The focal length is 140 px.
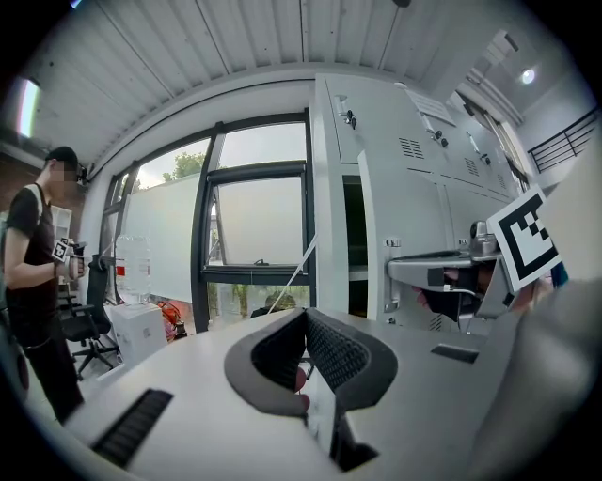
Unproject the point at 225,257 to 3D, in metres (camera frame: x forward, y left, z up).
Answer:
(1.153, 0.672, -0.158)

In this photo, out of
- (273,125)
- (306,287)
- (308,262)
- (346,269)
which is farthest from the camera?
(273,125)

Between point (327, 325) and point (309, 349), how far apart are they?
0.04m

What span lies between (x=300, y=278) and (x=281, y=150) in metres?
1.09

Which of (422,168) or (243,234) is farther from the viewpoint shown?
(243,234)

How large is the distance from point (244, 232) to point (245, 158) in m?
0.69

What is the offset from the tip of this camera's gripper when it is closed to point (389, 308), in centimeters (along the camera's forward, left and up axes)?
(5.8, -11.5, -4.3)

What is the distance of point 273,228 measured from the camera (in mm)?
1121

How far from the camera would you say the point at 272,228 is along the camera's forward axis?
1.12 m

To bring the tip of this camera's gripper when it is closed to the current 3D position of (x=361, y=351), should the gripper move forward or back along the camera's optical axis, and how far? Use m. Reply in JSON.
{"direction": "back", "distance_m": 0.056}

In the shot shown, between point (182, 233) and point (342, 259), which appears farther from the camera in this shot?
point (182, 233)

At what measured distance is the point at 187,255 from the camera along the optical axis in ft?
3.43

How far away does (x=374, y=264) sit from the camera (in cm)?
17.6

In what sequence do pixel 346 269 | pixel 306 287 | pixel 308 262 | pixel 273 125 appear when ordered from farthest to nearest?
pixel 273 125
pixel 306 287
pixel 308 262
pixel 346 269

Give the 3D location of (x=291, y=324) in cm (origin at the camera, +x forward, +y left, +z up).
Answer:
(8.3, 0.7, -5.4)

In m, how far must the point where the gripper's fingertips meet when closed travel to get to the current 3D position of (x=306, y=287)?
1.00

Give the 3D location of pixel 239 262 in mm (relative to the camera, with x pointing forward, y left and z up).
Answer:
(1147, 534, -194)

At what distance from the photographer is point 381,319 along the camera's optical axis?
6.49 inches

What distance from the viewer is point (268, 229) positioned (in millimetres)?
1125

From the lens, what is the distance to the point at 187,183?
1.11 m

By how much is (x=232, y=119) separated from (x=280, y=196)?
40.05 inches

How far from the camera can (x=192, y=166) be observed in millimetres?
1135

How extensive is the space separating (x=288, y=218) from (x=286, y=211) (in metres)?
0.06

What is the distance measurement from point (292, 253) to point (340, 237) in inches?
34.10

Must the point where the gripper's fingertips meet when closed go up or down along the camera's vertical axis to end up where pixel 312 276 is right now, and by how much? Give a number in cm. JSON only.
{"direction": "down", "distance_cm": 18.9}

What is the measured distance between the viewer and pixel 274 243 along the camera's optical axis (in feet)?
3.68

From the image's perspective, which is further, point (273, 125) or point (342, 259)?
point (273, 125)
